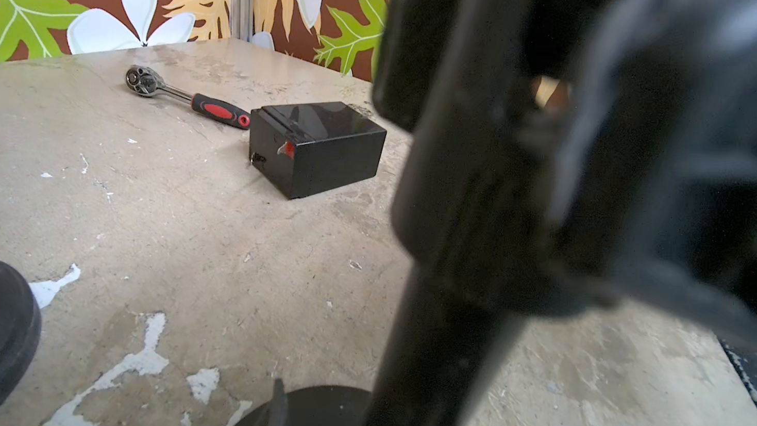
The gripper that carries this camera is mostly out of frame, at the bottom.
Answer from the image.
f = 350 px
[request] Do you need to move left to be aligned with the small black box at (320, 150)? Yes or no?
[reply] Yes.
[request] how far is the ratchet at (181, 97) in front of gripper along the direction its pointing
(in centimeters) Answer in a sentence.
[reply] Ignoring sideways offset, the ratchet at (181, 97) is ahead of the fingertips along the gripper's axis by 32.0 cm.
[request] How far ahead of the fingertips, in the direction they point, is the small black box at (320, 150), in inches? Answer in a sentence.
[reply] Projected onto the approach axis, the distance from the fingertips to the small black box at (320, 150) comes to 7.9 in.
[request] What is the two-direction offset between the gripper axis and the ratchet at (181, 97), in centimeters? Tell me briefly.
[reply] Shift 18.1 cm left and 2.9 cm up.
